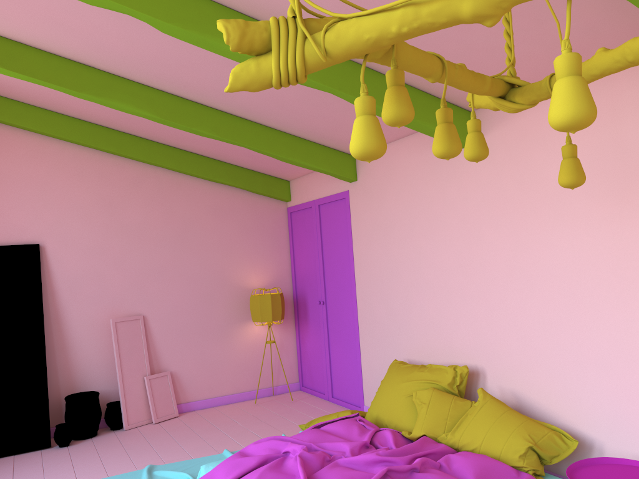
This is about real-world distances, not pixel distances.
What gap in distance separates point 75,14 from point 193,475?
3.83 meters

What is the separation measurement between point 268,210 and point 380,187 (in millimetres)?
2324

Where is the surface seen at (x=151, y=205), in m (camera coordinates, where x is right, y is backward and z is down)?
(-2.11, -6.95, -0.51)

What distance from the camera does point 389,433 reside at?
428 centimetres

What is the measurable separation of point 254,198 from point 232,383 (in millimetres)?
2516

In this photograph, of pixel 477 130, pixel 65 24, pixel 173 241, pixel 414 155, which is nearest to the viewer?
pixel 477 130

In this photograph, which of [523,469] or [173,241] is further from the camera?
[173,241]

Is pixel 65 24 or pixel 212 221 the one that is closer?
pixel 65 24

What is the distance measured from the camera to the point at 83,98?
4988 millimetres

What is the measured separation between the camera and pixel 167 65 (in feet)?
15.3

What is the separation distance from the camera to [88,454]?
5.58 m

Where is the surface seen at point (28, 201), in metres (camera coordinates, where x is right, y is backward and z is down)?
(-3.32, -6.30, -0.51)

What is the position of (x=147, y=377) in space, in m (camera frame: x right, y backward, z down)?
(-2.06, -6.63, 1.58)

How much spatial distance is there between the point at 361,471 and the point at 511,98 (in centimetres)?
256

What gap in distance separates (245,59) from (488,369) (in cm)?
308

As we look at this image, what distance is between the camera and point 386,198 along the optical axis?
573 cm

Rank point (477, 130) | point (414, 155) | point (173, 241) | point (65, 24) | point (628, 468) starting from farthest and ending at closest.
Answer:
point (173, 241)
point (414, 155)
point (65, 24)
point (628, 468)
point (477, 130)

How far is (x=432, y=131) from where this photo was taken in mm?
4467

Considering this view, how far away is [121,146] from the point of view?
6693mm

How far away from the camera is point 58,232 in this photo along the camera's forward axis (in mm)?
6434

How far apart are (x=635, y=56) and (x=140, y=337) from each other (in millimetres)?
6115

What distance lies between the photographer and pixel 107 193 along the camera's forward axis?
22.0ft

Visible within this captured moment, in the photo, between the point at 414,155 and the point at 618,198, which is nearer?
the point at 618,198
